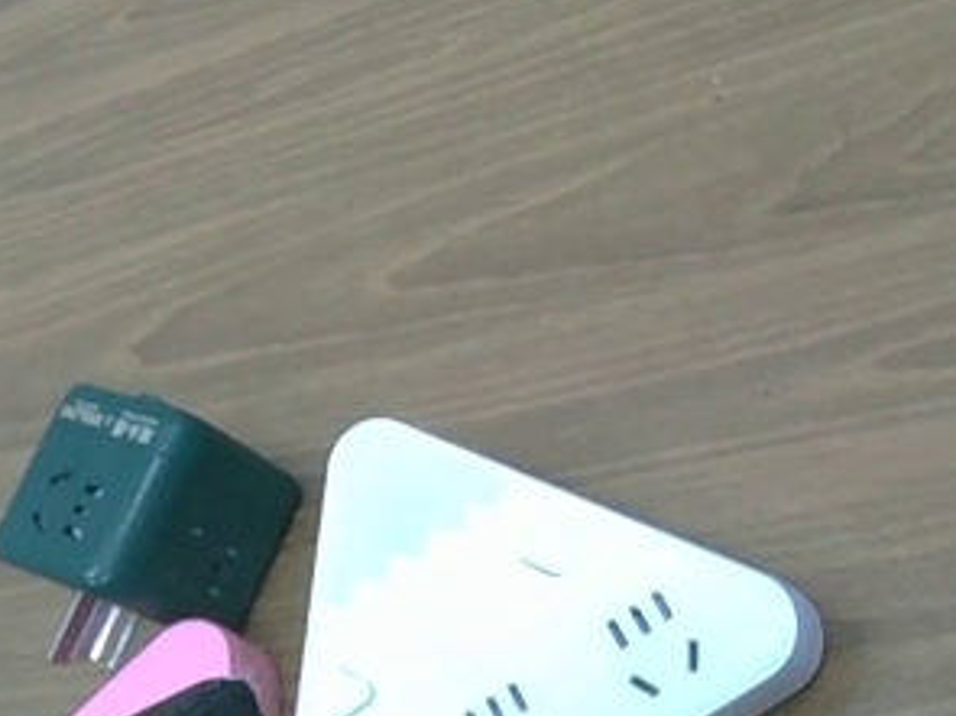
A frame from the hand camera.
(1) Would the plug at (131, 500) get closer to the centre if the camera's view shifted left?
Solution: Yes.
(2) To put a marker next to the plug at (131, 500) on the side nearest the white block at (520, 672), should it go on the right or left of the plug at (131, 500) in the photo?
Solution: Right.
